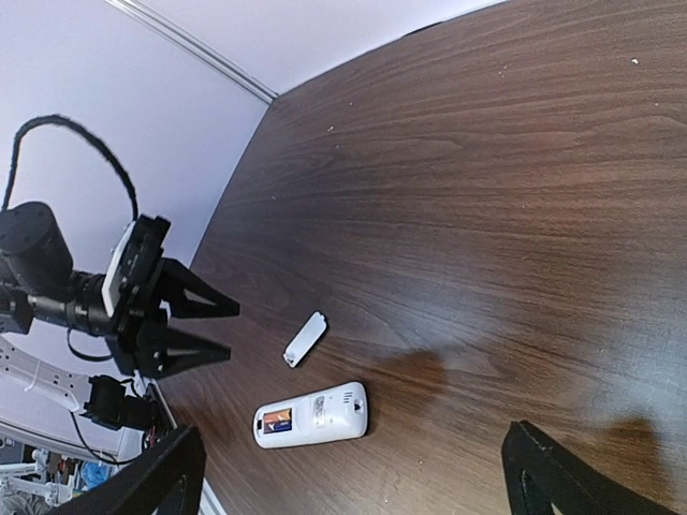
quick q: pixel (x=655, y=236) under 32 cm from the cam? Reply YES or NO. YES
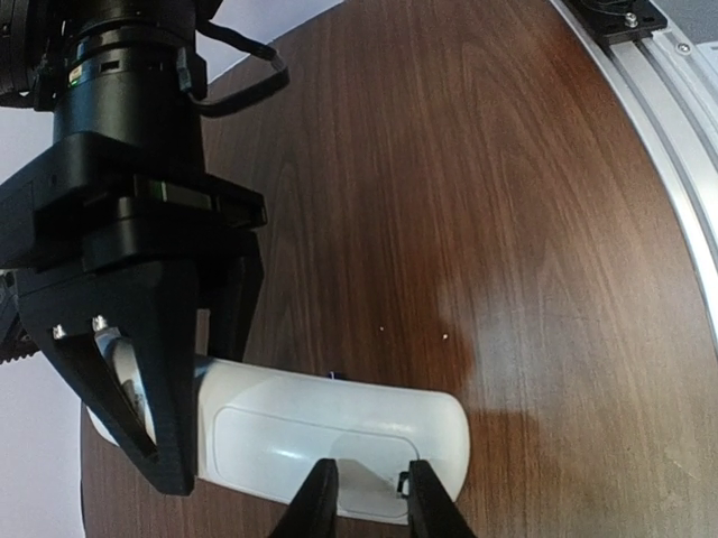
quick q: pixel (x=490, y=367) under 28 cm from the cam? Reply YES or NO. YES
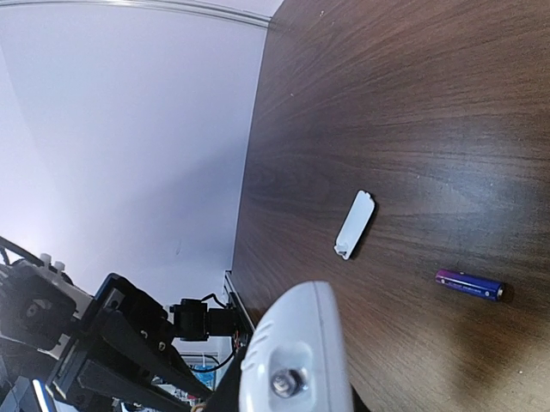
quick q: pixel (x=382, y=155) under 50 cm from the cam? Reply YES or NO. YES
